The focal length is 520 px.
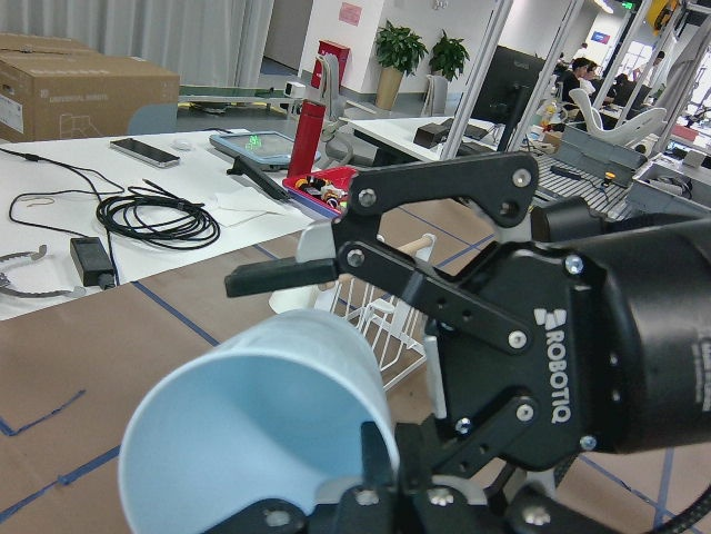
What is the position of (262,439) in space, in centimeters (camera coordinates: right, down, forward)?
(-3.6, 6.4, 19.4)

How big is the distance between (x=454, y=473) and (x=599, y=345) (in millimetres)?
64

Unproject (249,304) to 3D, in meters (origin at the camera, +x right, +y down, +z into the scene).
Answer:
(-0.161, 0.052, 0.764)

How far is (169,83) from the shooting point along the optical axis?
3.11m

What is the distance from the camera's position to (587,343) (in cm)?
16.8

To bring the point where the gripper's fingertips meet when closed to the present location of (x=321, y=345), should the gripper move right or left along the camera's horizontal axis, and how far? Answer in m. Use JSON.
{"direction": "left", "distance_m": 0.024}

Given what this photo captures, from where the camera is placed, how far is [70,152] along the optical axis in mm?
1207

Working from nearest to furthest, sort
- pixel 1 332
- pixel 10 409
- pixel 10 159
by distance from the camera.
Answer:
pixel 10 409 < pixel 1 332 < pixel 10 159

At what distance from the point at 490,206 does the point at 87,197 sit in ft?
3.53

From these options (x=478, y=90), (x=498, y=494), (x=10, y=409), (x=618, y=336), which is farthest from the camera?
(x=478, y=90)

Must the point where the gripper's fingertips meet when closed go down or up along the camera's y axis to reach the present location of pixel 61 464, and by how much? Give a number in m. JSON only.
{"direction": "down", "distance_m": 0.121}

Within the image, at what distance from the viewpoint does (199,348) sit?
654 millimetres

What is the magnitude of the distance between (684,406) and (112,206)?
3.513ft

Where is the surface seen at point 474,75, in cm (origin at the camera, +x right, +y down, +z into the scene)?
(28.9, -48.1, 127.9)

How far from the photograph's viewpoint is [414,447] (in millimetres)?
140

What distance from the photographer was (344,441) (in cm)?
19.4

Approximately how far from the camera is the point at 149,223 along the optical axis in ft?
3.36

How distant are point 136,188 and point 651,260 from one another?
3.749 ft

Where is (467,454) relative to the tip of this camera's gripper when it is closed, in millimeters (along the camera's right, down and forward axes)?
(24, 5, 14)

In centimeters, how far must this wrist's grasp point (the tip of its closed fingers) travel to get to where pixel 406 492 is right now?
3.6

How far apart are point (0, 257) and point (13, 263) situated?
20 mm

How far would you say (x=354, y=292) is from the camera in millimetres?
849

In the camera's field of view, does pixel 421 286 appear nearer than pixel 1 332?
Yes

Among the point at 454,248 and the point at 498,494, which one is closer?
the point at 498,494

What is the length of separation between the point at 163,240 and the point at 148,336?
0.39 metres

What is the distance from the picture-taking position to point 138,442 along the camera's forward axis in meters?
0.15

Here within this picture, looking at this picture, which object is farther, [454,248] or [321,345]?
[454,248]
